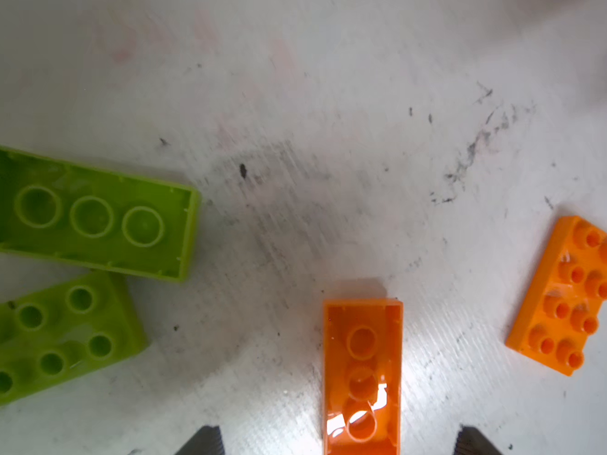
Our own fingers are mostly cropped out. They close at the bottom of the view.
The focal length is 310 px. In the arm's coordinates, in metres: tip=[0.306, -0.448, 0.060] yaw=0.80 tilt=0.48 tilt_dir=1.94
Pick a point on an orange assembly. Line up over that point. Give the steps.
Orange assembly: pixel (571, 286)
Spot straight below the gripper: (323, 398)
Error right in the image ≈ 0.111 m
Error up in the image ≈ 0.041 m
Image right, in the arm's axes = (cos(yaw), sin(yaw)) = (cos(0.80), sin(0.80)) = (0.697, 0.717)
Image up, in the arm's axes = (-sin(yaw), cos(yaw)) = (-0.717, 0.697)
Move = error right × image right + error up × image up = 0.111 × (0.697, 0.717) + 0.041 × (-0.717, 0.697) = (0.048, 0.108) m
New position = tip + move = (0.306, -0.448) + (0.048, 0.108) = (0.354, -0.340) m
Length of the move = √(0.048² + 0.108²) = 0.118 m
Lined up before the move (within 0.02 m)? 0.118 ≥ 0.02, so no
